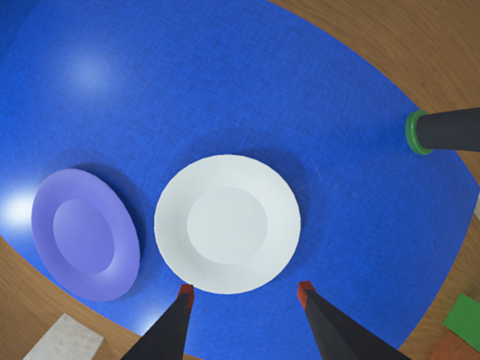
> Is the plate located at column 85, row 235 to the gripper's left or to its right?
left
> How far left/right must the TCP travel to sit in line with the plate located at column 227, row 224 (m)?
left 0.015 metres
> How much lateral travel brings the tool tip in line with the spot at column 145, row 70 (m)?
left 0.144 metres
> How far left or right should I steer the arm to line up with the spot at column 247, row 139 (m)?
right 0.015 metres
> how much to nudge the hand left or right for the spot at column 63, row 82
In m, please.
left 0.309 metres
> Tell me how much farther the gripper must advance to line up with the spot at column 63, row 82. In m, please.
0.184 metres
